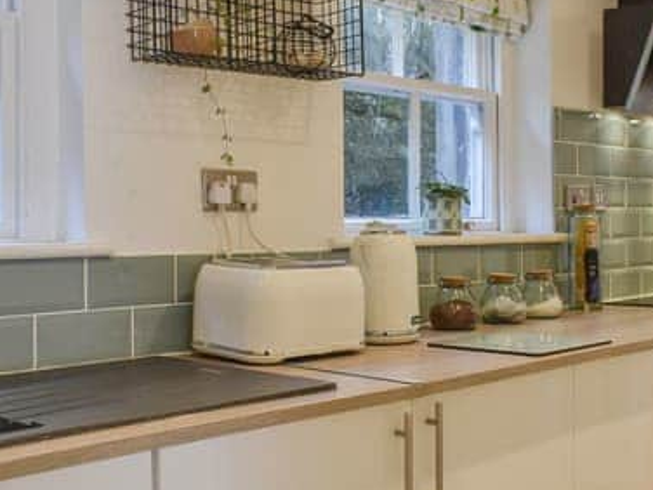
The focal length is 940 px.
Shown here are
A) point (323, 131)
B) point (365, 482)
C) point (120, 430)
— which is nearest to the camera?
point (120, 430)

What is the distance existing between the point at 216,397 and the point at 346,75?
104cm

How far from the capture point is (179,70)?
82.9 inches

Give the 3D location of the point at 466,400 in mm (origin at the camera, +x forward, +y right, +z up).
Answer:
(1806, 269, -299)

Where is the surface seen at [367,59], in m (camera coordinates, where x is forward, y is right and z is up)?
(2.77, 0.12, 0.55)

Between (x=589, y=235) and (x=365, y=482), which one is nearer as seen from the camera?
(x=365, y=482)

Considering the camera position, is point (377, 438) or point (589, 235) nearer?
point (377, 438)

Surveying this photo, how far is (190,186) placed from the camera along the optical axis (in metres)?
2.12

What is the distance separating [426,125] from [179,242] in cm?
116

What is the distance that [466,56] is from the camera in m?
3.14

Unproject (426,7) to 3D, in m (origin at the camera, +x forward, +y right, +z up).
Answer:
(2.81, 0.30, 0.71)

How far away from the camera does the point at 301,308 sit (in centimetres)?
196

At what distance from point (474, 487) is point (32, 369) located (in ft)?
2.92

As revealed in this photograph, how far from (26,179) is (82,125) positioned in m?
0.17

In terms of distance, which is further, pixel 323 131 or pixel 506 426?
pixel 323 131

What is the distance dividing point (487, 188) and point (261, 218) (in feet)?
3.83

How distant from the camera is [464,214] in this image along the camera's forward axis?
122 inches

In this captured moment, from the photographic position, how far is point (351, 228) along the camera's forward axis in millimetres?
2673

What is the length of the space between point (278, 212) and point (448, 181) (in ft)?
3.09

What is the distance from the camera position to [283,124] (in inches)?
91.2

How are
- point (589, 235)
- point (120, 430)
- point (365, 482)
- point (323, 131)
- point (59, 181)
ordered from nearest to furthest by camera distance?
1. point (120, 430)
2. point (365, 482)
3. point (59, 181)
4. point (323, 131)
5. point (589, 235)

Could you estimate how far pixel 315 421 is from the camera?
1.55 metres

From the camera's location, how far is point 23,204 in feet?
6.54
